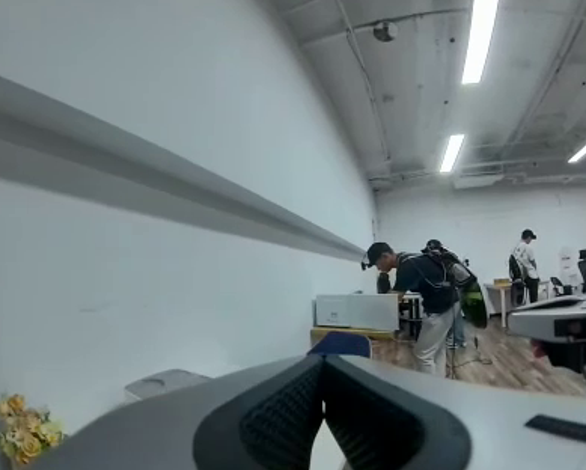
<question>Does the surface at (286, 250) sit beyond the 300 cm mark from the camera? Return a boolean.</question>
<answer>False</answer>
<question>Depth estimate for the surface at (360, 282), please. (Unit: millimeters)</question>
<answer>3359 mm</answer>
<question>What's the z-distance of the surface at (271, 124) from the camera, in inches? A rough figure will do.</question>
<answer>44 in</answer>
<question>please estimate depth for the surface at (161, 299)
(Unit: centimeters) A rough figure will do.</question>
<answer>68 cm</answer>
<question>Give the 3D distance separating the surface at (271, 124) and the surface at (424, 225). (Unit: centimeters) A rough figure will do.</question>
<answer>435 cm</answer>
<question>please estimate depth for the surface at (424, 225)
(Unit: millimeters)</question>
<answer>4368 mm</answer>
